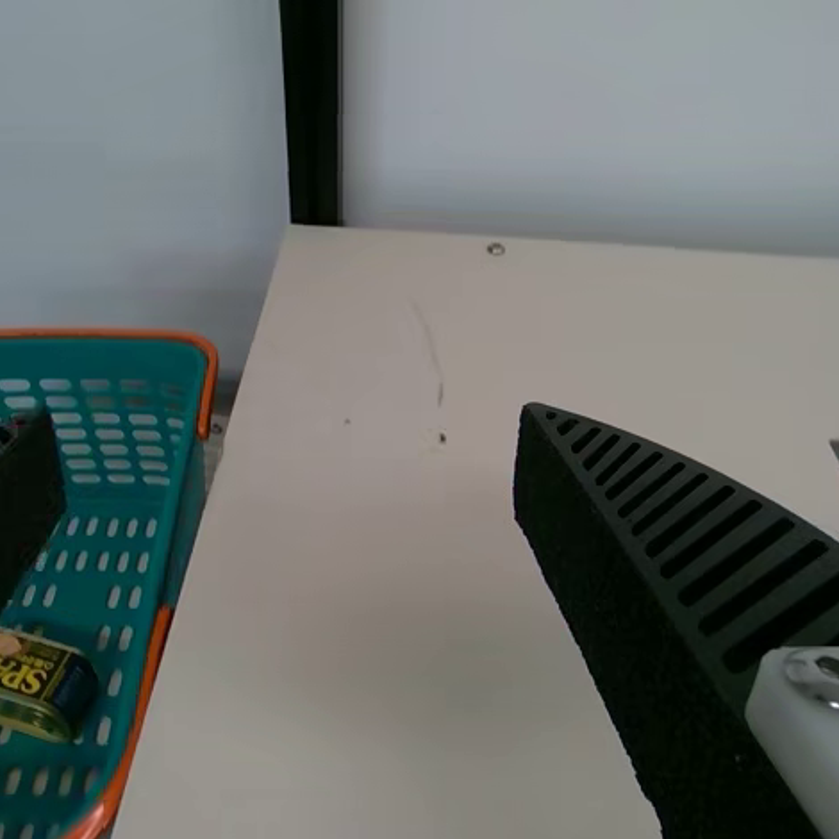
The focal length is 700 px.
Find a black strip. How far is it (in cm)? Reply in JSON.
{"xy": [322, 40], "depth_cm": 47.4}
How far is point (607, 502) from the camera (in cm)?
9.7
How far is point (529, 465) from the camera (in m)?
0.125
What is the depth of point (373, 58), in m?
0.518
